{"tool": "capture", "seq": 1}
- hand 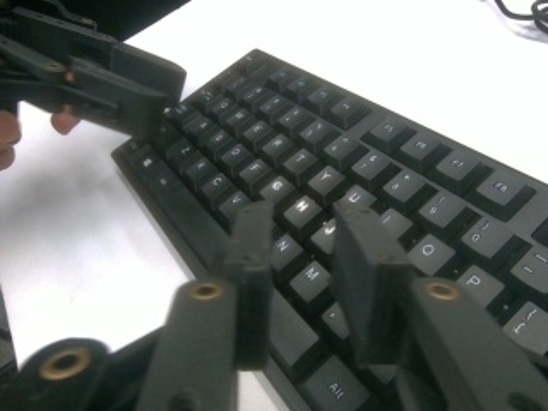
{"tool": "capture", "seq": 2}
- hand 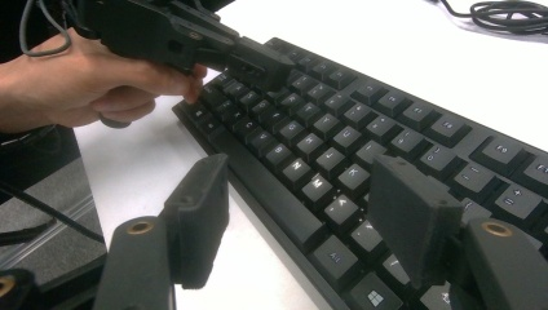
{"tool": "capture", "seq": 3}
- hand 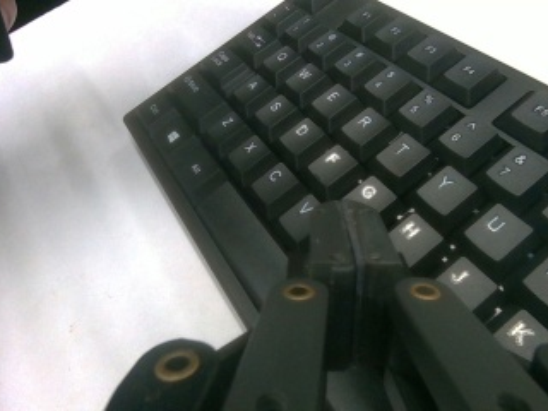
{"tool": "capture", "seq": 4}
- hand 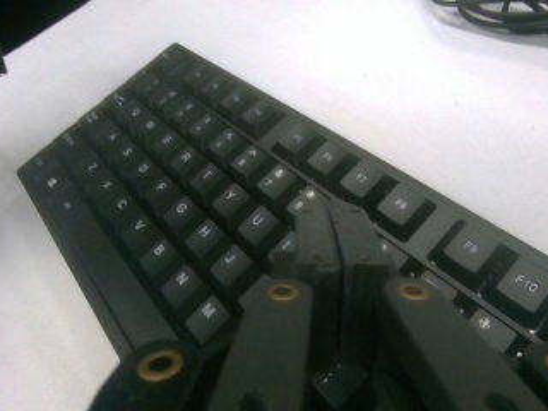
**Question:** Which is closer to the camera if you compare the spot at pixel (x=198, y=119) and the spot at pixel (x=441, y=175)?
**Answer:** spot at pixel (x=441, y=175)

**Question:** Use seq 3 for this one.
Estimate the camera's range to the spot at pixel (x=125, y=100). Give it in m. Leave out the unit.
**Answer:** 0.215

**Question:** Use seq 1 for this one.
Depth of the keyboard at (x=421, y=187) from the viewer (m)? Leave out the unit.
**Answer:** 0.158

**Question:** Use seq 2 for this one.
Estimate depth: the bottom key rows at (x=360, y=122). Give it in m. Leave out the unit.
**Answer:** 0.182

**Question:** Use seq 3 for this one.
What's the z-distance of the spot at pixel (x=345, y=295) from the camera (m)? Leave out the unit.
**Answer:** 0.074

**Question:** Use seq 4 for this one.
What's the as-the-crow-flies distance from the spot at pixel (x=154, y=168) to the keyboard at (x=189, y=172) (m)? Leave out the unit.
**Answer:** 0.020

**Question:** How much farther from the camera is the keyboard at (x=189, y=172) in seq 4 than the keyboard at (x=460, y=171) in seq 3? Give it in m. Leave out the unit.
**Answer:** 0.066

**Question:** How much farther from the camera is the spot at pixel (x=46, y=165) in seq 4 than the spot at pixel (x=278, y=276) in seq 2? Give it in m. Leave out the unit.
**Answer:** 0.068

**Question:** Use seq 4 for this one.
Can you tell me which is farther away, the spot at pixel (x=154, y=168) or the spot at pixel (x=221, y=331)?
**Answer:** spot at pixel (x=154, y=168)

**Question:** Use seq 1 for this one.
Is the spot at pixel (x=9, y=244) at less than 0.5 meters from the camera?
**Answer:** Yes

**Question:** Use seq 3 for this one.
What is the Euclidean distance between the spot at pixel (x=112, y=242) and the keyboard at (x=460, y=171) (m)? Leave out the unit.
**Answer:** 0.143

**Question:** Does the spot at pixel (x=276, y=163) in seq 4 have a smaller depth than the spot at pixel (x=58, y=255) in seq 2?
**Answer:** Yes

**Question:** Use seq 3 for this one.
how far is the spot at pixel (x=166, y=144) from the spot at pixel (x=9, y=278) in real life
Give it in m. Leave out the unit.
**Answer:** 0.094

